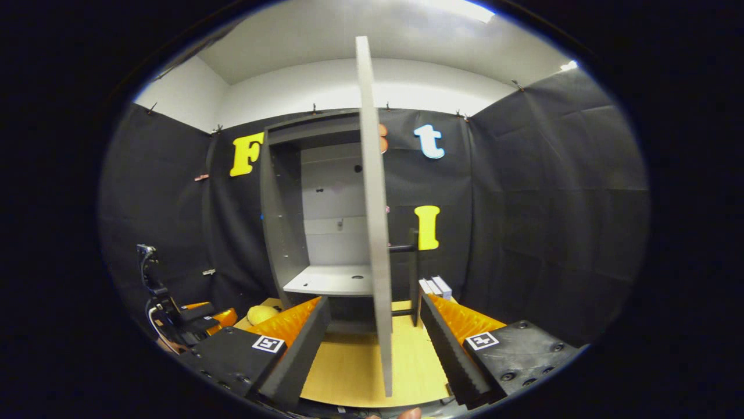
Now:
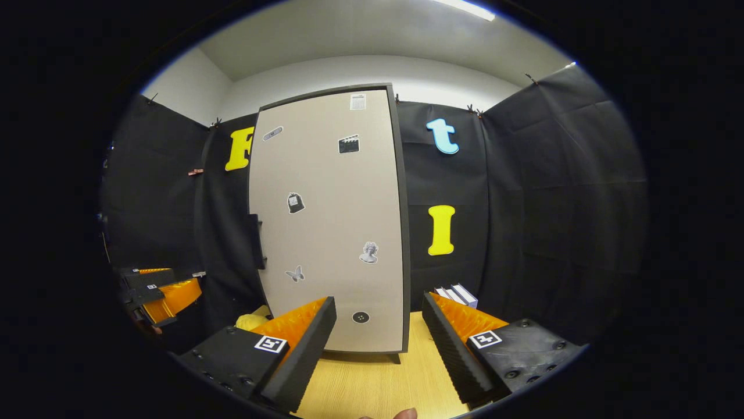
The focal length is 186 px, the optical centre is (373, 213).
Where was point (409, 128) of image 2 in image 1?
[398, 135]
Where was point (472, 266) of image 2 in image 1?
[456, 260]
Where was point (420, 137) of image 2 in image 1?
[408, 143]
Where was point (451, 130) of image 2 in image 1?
[438, 135]
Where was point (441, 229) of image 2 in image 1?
[427, 227]
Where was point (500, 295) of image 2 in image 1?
[483, 288]
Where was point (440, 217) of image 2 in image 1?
[426, 216]
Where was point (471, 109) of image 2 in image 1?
[458, 114]
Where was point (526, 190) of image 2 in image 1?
[507, 192]
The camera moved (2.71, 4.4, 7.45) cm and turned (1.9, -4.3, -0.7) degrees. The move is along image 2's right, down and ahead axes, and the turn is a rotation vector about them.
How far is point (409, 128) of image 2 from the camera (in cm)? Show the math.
Match in image 1: (398, 135)
Lens distortion: too large to triangulate
Depth by eye ≈ 108.8 cm
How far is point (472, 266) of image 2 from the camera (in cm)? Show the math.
Match in image 1: (456, 260)
Lens distortion: too large to triangulate
Depth by eye ≈ 114.0 cm
